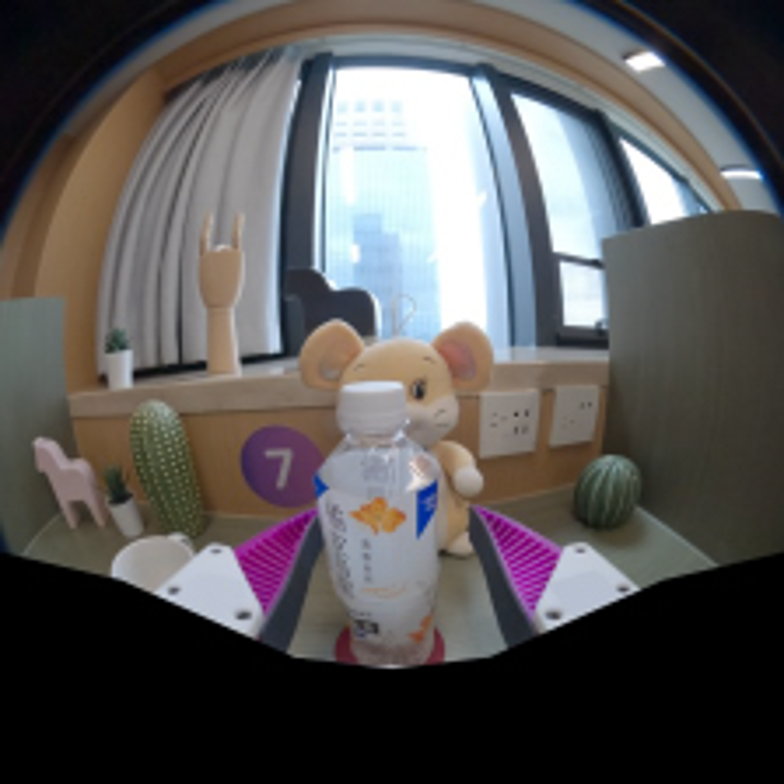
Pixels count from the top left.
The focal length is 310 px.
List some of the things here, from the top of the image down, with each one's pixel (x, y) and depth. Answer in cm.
1. wooden hand model: [222, 267], 41.0 cm
2. plush mouse toy: [460, 358], 29.6 cm
3. white power socket: [575, 407], 39.5 cm
4. white power socket: [505, 418], 38.9 cm
5. green cactus: [162, 460], 27.5 cm
6. purple round sign: [281, 463], 37.4 cm
7. clear plastic bottle: [376, 495], 12.4 cm
8. round green cactus: [607, 495], 28.2 cm

